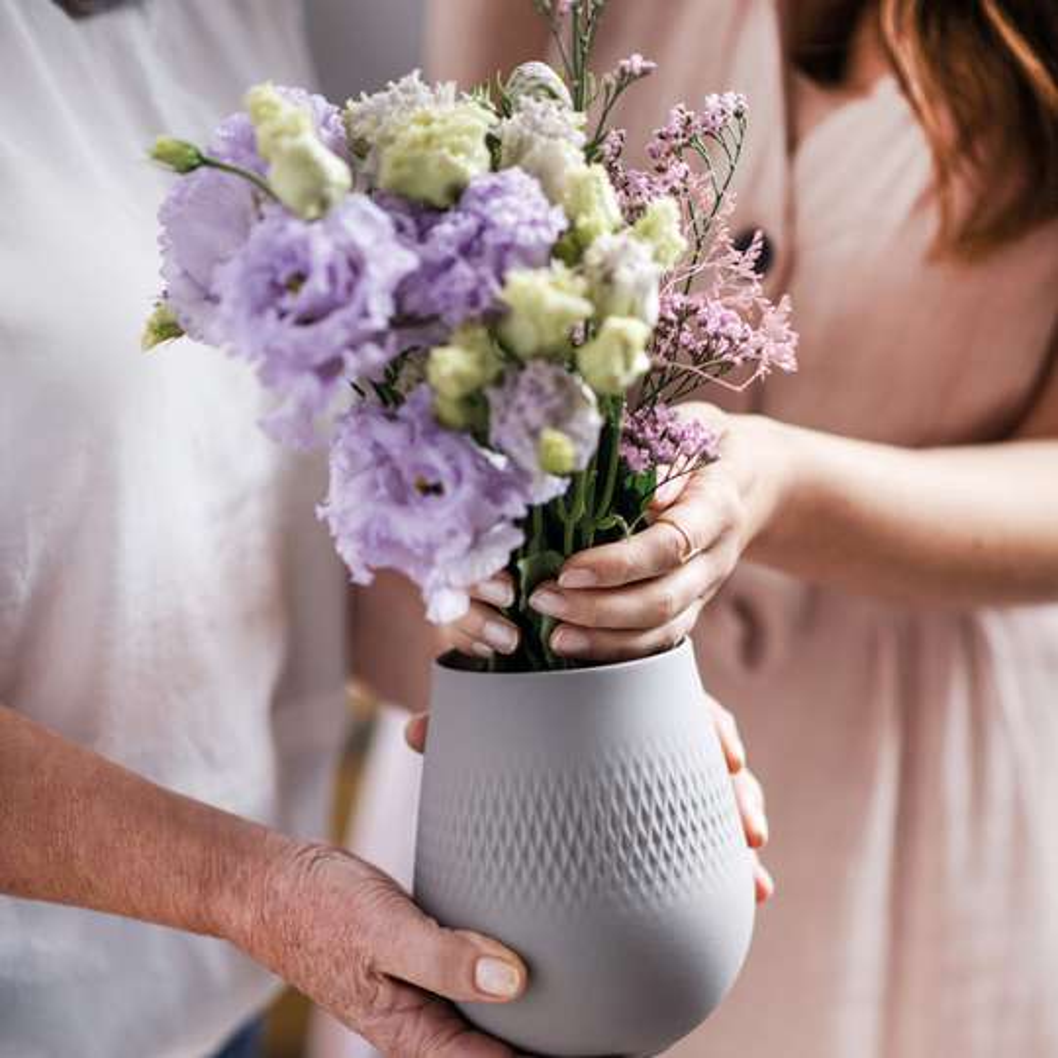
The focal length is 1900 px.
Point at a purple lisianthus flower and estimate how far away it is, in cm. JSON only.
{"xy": [314, 306], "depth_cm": 60.8}
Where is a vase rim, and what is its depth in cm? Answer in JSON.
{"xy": [565, 671], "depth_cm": 69.9}
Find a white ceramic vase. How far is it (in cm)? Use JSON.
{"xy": [588, 849], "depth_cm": 69.6}
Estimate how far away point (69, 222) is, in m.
0.847
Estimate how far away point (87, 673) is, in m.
0.874
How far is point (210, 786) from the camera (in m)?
0.948
